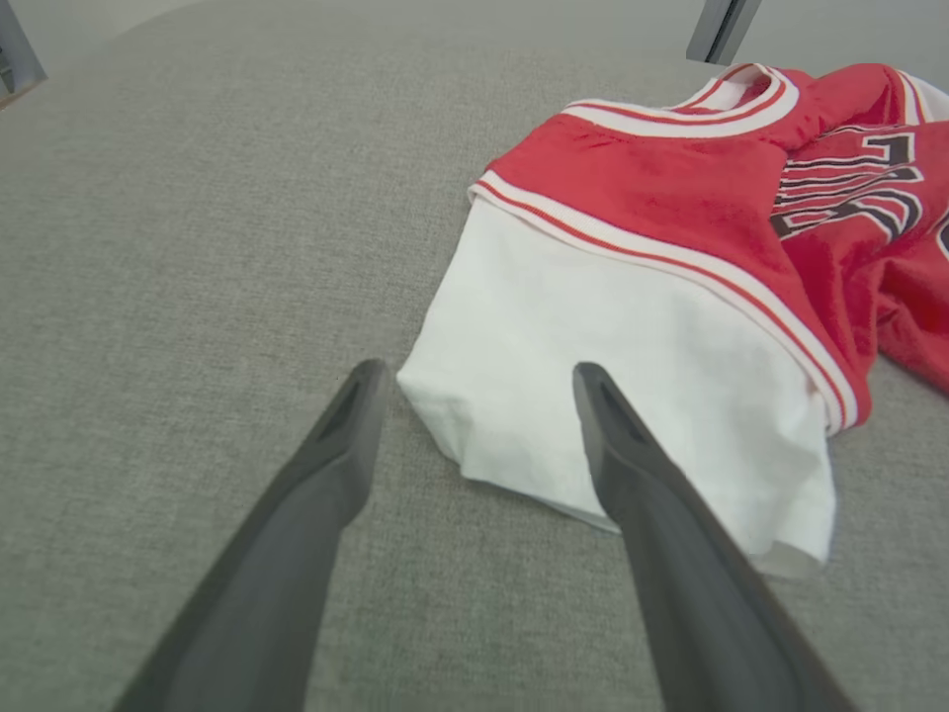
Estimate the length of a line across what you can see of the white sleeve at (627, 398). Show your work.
Real size ≈ 12.5 cm
Endpoints: (425, 318), (832, 480)
Apparent size = √((832 - 425)² + (480 - 318)²) = 438 px
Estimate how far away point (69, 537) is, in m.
0.12
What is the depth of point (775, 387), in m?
0.14
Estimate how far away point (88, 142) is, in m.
0.22
